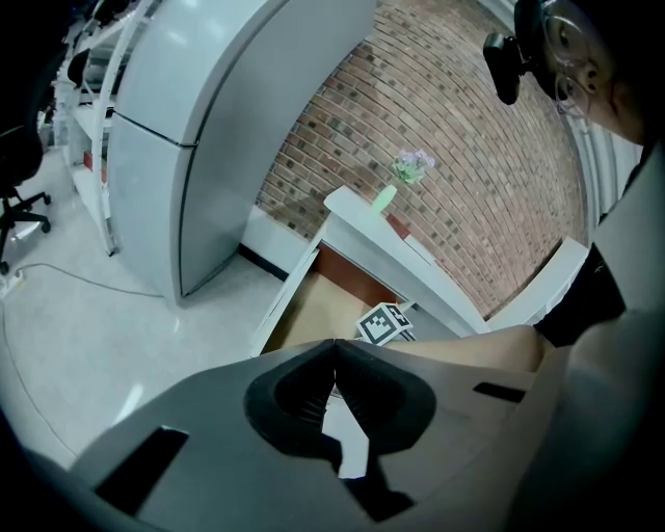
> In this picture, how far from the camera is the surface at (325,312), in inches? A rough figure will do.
About 18 inches.
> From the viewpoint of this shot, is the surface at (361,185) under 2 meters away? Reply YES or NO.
YES.
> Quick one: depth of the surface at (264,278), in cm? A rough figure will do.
About 104 centimeters.
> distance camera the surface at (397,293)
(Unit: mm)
About 438 millimeters.
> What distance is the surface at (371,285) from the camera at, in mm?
About 457 millimeters.
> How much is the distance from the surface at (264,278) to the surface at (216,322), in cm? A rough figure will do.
About 44 centimeters.
